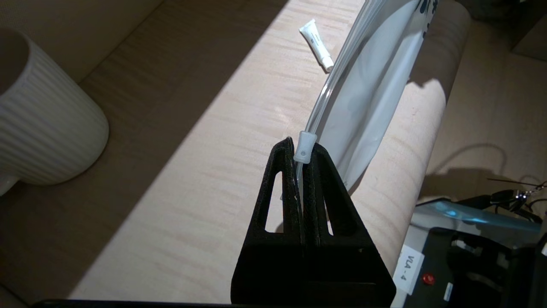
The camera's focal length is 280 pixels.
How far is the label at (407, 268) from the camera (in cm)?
67.3
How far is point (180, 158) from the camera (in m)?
0.26
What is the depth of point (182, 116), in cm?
28.0
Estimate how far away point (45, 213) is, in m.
0.24
